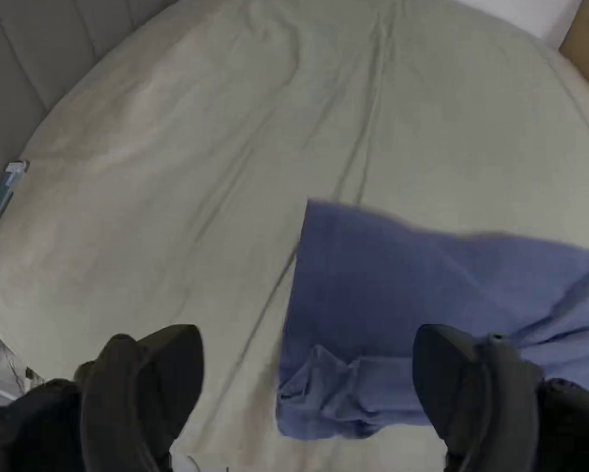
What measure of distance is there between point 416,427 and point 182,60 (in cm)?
51.4

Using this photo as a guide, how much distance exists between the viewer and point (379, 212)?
0.704 ft

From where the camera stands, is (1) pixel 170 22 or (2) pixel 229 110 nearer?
(2) pixel 229 110

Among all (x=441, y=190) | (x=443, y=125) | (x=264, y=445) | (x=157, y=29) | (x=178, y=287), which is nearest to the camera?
(x=264, y=445)

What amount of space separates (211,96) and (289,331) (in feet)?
0.892

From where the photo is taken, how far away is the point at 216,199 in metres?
0.221

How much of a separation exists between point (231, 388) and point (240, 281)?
7.7cm

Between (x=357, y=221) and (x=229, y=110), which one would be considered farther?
(x=229, y=110)

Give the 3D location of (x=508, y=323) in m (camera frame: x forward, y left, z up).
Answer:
(0.174, -0.183, -0.080)

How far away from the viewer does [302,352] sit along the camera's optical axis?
174mm

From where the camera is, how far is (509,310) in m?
0.178

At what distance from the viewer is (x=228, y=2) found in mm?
456

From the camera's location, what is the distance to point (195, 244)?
203 mm

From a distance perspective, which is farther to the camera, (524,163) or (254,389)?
(524,163)

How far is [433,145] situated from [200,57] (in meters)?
0.350

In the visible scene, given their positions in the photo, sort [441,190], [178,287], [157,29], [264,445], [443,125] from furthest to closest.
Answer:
[157,29] → [443,125] → [441,190] → [178,287] → [264,445]

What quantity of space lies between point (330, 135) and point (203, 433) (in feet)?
0.904

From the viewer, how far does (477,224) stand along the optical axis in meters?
0.208

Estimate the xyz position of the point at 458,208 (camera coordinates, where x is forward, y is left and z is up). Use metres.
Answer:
(0.215, -0.151, 0.023)

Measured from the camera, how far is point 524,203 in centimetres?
21.7

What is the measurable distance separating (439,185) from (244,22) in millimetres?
446

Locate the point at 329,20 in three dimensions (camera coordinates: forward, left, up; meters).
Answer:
(0.380, -0.060, 0.392)

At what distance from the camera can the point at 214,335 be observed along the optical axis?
0.575 feet
